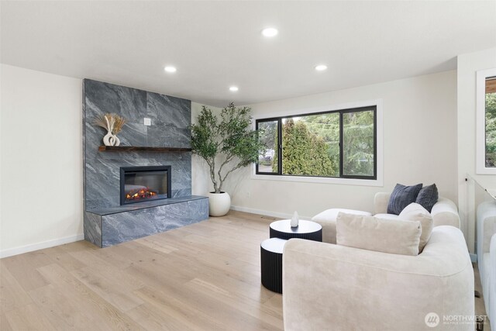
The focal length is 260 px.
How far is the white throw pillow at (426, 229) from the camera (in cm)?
164.4
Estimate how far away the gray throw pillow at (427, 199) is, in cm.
306.8
